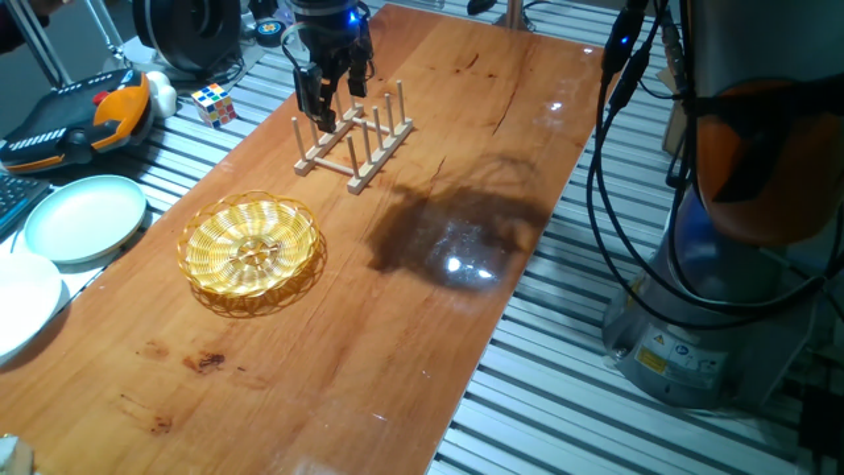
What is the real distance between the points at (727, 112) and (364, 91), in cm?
50.3
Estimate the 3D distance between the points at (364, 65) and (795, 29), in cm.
52.6
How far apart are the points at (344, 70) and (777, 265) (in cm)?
53.8
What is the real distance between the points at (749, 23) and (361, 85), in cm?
51.7
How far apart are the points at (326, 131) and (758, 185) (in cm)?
51.3
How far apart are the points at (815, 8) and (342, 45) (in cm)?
48.0
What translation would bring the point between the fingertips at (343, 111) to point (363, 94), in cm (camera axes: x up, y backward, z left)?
2.8, -2.0, -2.5
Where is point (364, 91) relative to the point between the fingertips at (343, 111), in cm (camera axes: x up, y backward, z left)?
3.1, -1.5, -2.8
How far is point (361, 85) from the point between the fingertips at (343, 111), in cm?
4.6
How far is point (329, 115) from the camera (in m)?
0.781
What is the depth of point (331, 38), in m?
0.710
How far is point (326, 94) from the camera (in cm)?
76.0
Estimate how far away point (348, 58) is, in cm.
77.7
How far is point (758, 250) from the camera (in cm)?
49.8
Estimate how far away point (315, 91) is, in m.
0.733
